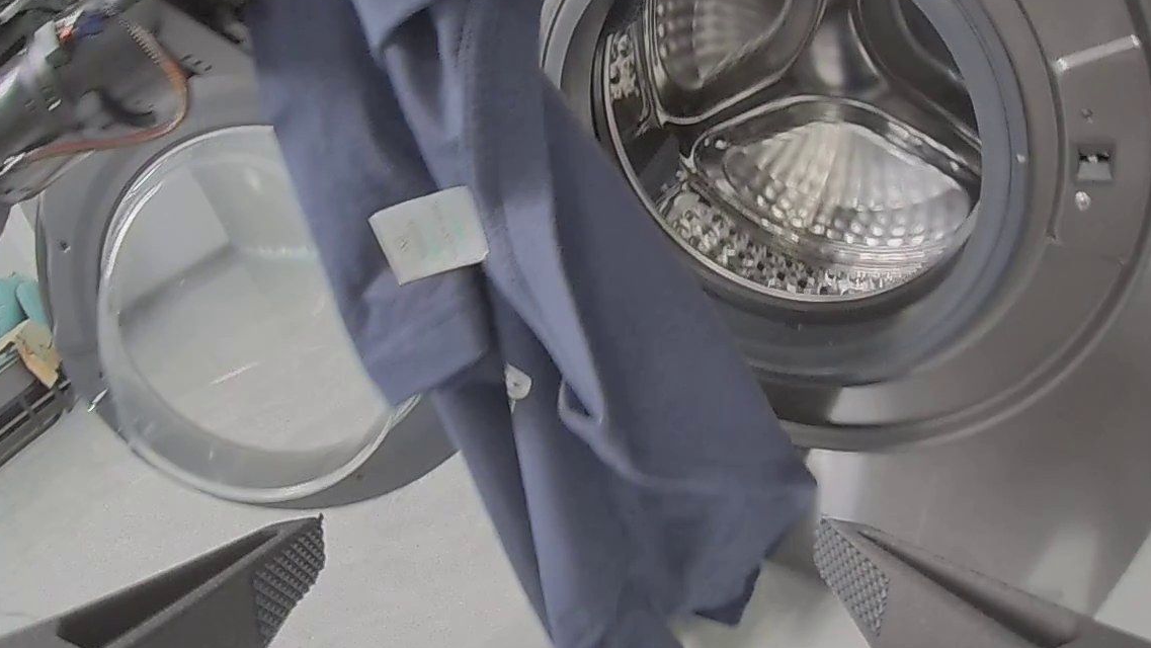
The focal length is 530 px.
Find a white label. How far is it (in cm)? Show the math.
Location: (425, 237)
Edge pixels: (418, 198), (440, 272)
Apparent span = sqrt((440 - 418)^2 + (272 - 198)^2) = 77 px
Physical span: about 2.8 cm
Distance from the camera = focal length * physical span / apparent span = 530 * 2.8 / 77 = 19.3 cm
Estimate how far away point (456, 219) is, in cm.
17.7
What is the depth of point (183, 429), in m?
0.41
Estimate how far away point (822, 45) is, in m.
0.49
